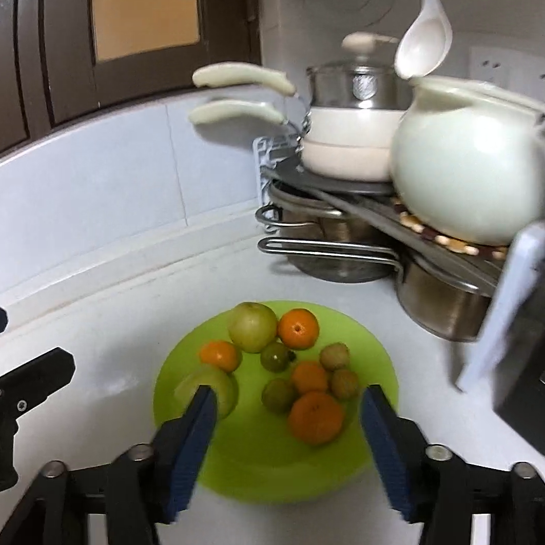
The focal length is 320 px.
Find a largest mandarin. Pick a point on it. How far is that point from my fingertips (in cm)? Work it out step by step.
Where the fingertips would meet: pixel (292, 392), depth: about 12.9 cm
Largest mandarin: pixel (316, 417), depth: about 22.7 cm
Forward = object depth - fingertip depth = 22.7 - 12.9 = 9.8 cm
Right of the fingertips: about 1.9 cm
Down from the fingertips: about 4.7 cm
Straight-line distance = sqrt(forward^2 + right^2 + down^2) = sqrt(9.8^2 + 1.9^2 + 4.7^2) = 11.0 cm
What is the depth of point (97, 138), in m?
0.331
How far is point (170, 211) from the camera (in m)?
0.452
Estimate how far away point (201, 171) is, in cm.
44.1
